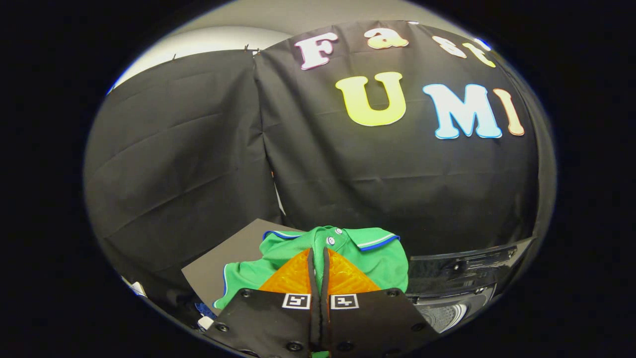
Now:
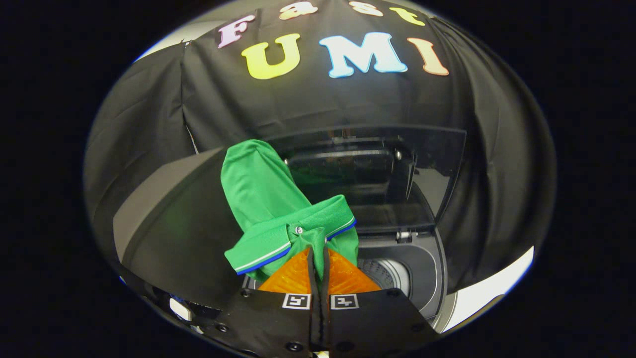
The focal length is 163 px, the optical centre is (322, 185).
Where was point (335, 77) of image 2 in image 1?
[441, 138]
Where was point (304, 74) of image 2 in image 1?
[409, 128]
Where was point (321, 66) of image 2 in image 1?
[427, 122]
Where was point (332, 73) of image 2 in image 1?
[438, 133]
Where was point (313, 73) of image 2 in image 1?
[419, 129]
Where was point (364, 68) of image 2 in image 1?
[468, 132]
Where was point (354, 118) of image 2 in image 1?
[451, 184]
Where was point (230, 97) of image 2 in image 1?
[325, 139]
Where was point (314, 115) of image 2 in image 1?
[416, 177]
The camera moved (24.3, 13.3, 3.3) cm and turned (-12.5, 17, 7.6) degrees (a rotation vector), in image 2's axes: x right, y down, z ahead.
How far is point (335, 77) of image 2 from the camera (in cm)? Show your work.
Same point in image 1: (441, 138)
Lens distortion: too large to triangulate
Depth: about 56.5 cm
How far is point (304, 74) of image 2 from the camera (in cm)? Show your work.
Same point in image 1: (409, 128)
Lens distortion: too large to triangulate
Depth: about 57.6 cm
